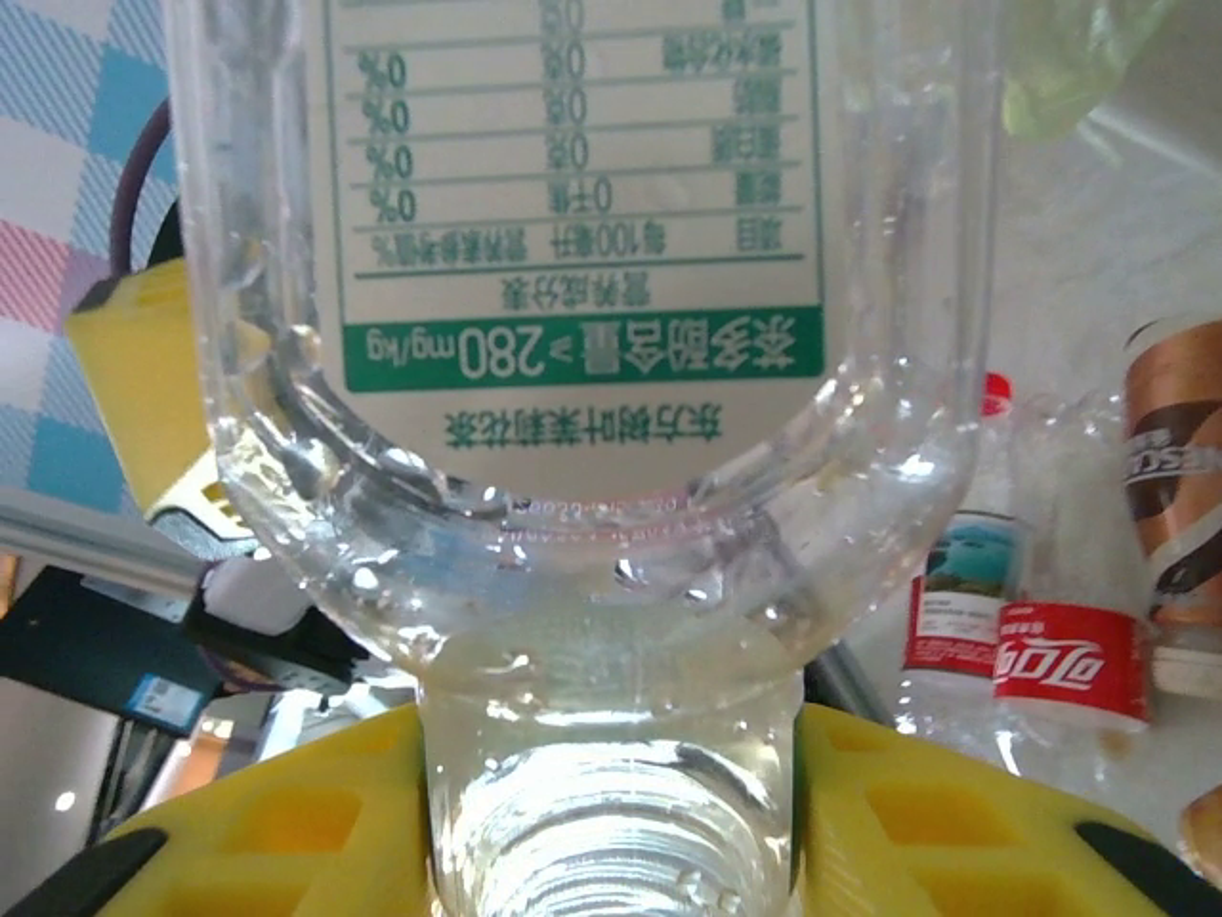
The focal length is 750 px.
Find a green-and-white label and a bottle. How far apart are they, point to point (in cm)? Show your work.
Green-and-white label: pixel (566, 195), depth ≈ 6.4 cm
Bottle: pixel (974, 564), depth ≈ 40.5 cm
Difference across the image ≈ 22.0 cm
Depth difference = 40.5 - 6.4 = 34.1 cm
Total distance = √(difference across the image² + depth difference²) = √(22.0² + 34.1²) = 40.6 cm
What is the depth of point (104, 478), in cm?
75.7
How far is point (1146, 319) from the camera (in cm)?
41.6
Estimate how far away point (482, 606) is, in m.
0.072
